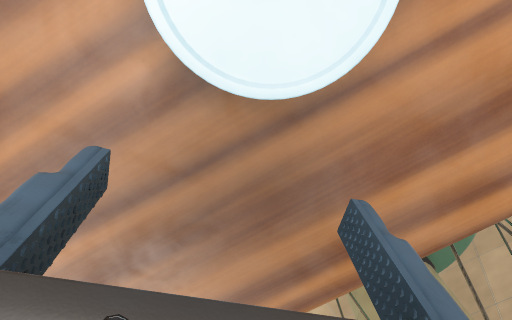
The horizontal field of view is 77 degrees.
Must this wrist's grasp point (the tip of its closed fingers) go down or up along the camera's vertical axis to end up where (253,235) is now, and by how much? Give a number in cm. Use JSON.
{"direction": "down", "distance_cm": 4.0}

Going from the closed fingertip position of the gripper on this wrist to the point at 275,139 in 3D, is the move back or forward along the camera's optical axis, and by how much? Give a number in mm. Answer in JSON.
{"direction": "forward", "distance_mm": 58}

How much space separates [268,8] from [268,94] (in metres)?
0.034

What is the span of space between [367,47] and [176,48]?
79 mm

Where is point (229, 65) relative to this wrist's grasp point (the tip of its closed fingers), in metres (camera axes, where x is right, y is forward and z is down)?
(-0.001, -0.014, -0.056)

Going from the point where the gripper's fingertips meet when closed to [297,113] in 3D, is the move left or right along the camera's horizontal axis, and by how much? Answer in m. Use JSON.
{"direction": "right", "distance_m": 0.037}

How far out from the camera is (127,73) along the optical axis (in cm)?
18.8

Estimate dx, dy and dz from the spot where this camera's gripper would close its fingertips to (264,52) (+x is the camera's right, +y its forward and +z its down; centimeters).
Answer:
(1.4, -1.5, -6.1)

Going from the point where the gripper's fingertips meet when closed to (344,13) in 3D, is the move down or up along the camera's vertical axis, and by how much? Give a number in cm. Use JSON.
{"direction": "up", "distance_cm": 7.5}

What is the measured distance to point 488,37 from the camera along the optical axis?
0.192m

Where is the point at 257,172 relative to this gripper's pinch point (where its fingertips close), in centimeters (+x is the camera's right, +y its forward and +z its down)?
(1.2, 6.7, -0.7)

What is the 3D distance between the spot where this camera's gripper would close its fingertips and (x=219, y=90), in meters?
0.073

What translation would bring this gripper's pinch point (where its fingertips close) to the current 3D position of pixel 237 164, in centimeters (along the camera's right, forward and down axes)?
(-0.2, 6.3, -1.3)

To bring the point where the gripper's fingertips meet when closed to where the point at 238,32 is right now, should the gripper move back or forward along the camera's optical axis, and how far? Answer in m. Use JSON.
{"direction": "back", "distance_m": 0.019}

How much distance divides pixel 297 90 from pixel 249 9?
3.8 centimetres

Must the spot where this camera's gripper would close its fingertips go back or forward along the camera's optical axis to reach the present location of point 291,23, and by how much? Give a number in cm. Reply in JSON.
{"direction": "back", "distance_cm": 1.9}

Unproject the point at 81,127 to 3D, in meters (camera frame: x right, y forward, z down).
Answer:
(-0.107, 0.198, -0.020)

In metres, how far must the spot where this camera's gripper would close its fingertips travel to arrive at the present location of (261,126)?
0.067

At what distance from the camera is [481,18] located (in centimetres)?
18.8

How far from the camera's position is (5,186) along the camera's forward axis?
211 millimetres
